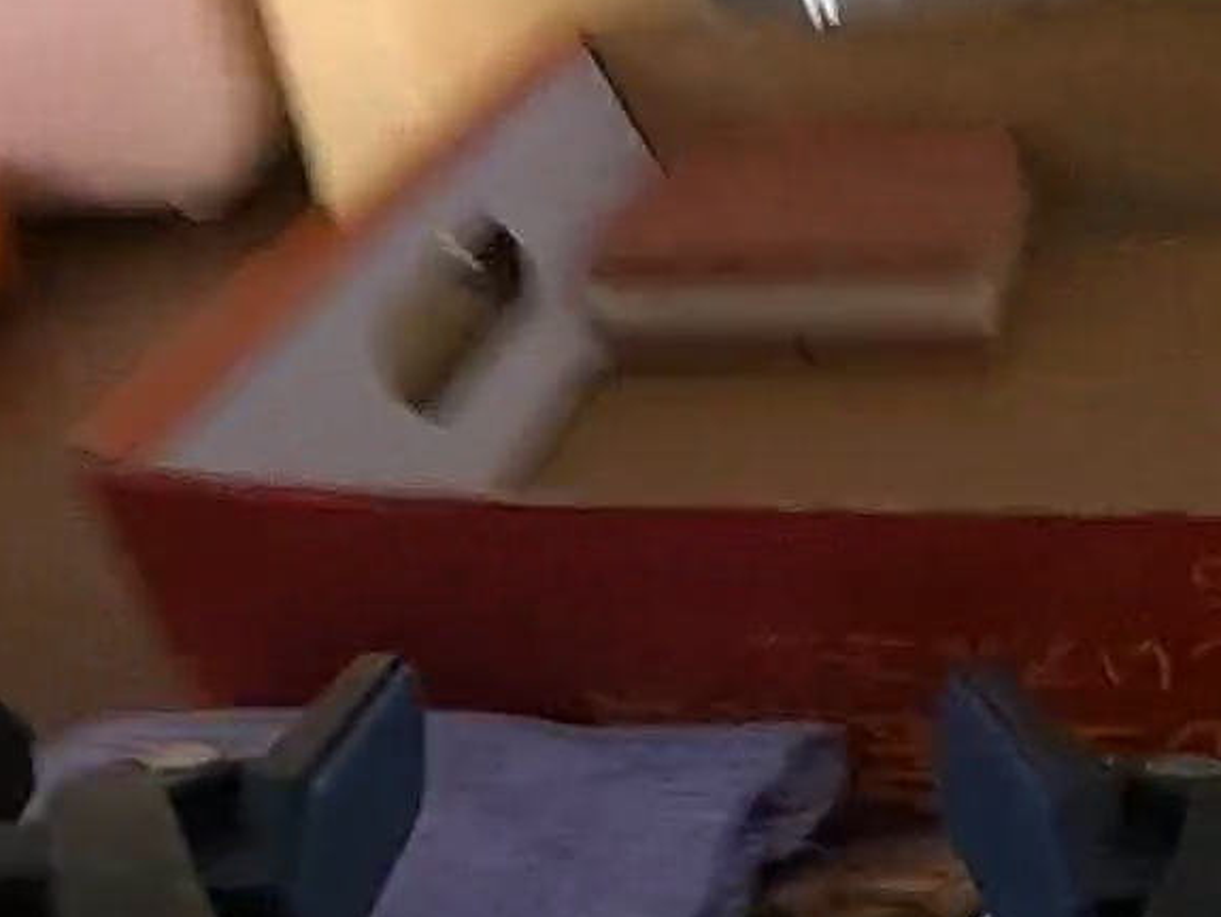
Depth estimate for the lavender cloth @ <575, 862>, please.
19.4 cm.
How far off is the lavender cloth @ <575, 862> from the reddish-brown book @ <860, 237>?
20.7 cm.
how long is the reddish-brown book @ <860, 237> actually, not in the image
10.6 cm.
